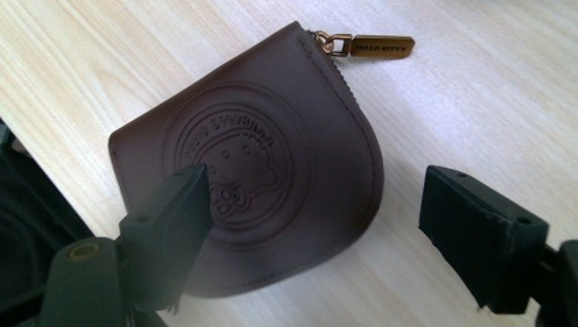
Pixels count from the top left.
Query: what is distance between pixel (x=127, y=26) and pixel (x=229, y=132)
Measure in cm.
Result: 9.4cm
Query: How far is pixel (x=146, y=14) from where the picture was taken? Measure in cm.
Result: 14.9cm
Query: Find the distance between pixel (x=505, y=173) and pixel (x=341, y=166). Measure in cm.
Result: 6.6cm
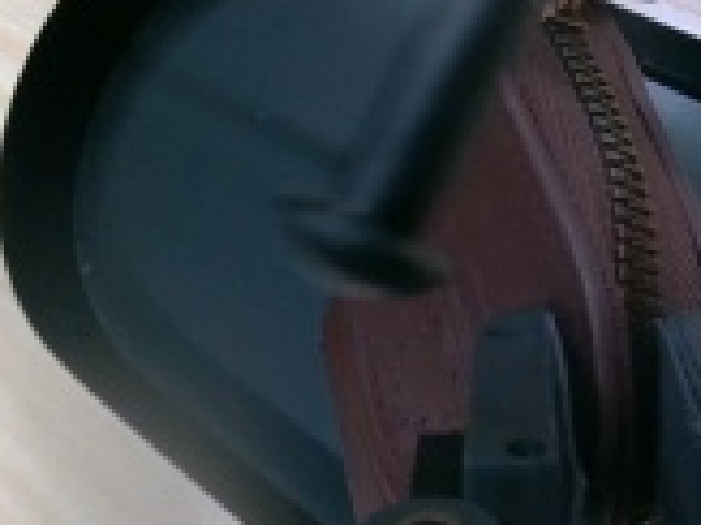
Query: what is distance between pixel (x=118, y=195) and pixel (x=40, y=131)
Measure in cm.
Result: 3.0cm
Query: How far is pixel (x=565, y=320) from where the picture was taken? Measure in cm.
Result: 11.6cm
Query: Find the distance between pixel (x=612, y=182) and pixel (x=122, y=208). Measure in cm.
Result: 23.0cm
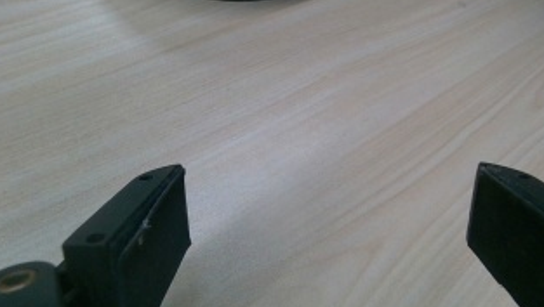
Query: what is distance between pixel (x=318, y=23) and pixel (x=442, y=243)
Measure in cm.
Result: 12.7cm
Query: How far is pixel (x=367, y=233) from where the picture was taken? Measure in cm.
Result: 15.1cm
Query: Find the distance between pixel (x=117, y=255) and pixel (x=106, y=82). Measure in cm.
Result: 11.3cm
